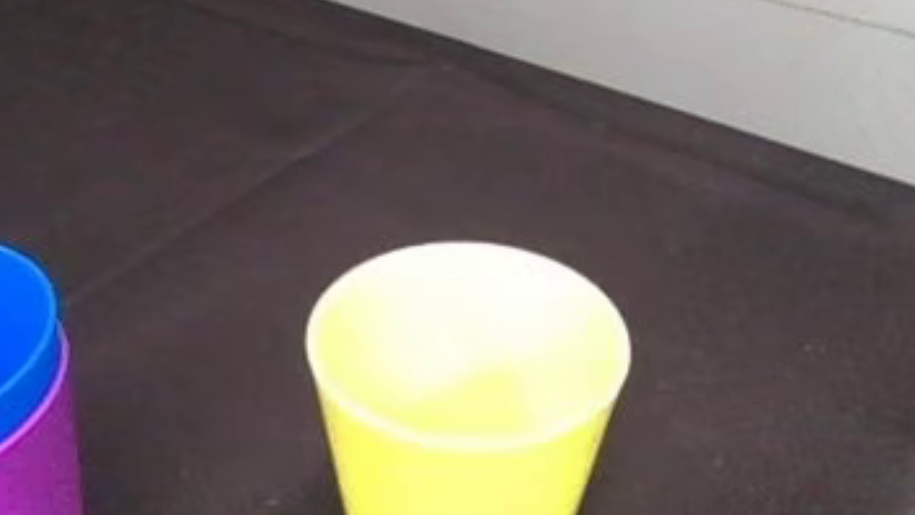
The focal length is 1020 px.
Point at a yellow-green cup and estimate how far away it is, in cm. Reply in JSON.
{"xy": [469, 361], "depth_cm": 23.7}
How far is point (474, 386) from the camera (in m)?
0.240
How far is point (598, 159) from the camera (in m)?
0.412
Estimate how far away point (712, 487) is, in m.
0.276
